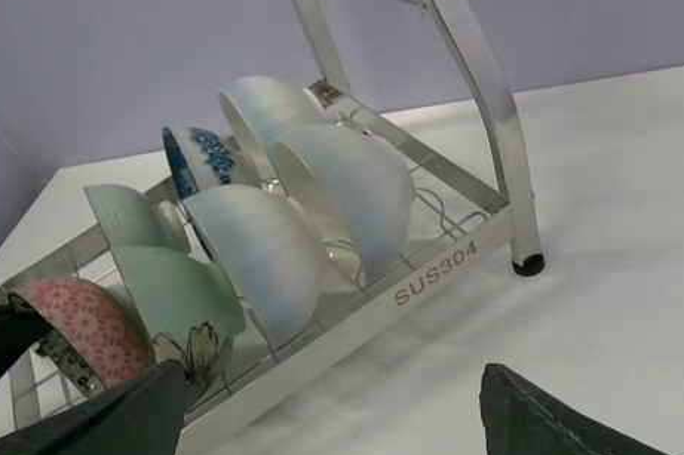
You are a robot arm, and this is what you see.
Along the direction of approach, how far does the pink floral bowl at 98,349 lie ahead of the tips in inches?
roughly 4.9 inches
Would you say the pink floral bowl at 98,349 is left or right of the gripper?
left
